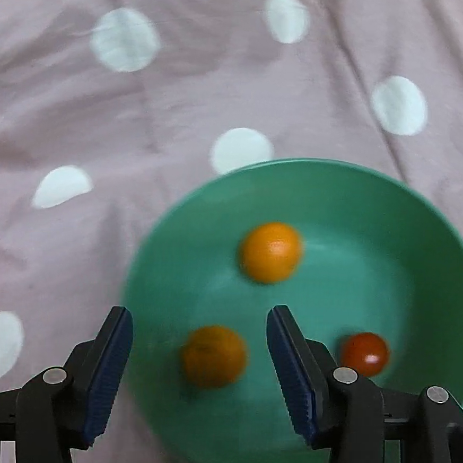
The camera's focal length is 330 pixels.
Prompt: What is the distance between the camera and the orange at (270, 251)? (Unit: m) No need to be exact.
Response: 0.22 metres

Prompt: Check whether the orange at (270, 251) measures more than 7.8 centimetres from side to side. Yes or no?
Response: no

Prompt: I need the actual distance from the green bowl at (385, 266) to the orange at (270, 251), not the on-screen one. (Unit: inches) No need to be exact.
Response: 4 inches

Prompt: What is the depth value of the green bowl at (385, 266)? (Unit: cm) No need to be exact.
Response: 22 centimetres

